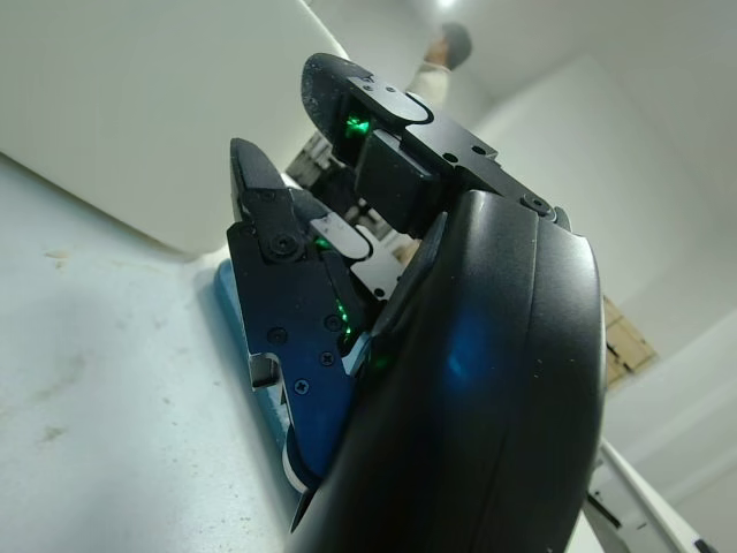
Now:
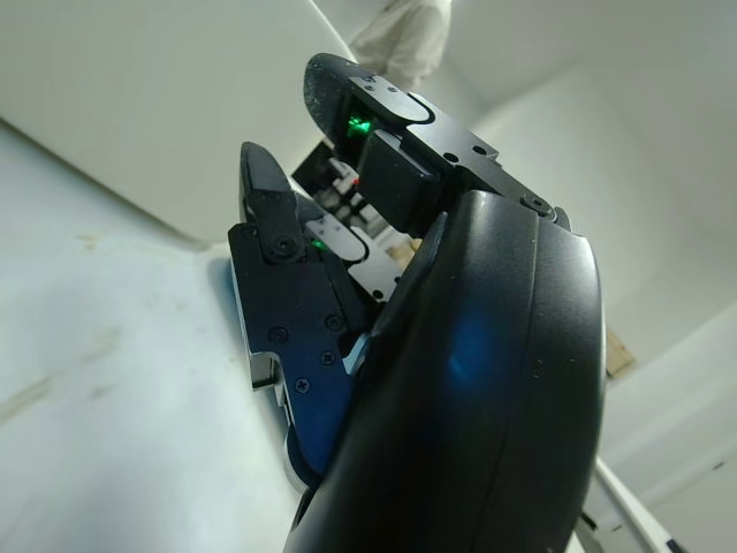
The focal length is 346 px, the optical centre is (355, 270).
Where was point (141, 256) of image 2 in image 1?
[117, 273]
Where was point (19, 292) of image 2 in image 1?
out of view
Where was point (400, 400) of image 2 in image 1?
on the gripper
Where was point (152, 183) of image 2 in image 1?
[131, 194]
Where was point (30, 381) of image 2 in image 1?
out of view
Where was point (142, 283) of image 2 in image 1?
[116, 303]
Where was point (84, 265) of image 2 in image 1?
[51, 287]
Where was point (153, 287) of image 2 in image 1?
[129, 306]
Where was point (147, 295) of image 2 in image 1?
[122, 316]
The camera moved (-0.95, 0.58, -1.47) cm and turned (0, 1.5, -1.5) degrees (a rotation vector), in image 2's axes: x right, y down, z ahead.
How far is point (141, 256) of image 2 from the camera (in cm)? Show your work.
Same point in image 1: (117, 273)
Lens distortion: small
Corrected for the turn = (117, 273) rotated by (0, -1.5, 1.5) degrees = (103, 267)
Parallax in x = 103 - 141 = -38 px
Pixels from centre = 103 - 355 = -252 px
Depth = (focal length * move right - pixels from centre * move ahead) / parallax = (346 * (-0.95) - (-252) * (-1.47)) / (-38) = (-328.7 - 370.44) / (-38) = -699.14 / (-38) = 18.4 cm
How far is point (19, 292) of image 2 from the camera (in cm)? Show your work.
Same point in image 1: out of view, so can't triangulate
Depth by eye ≈ 12.4 cm
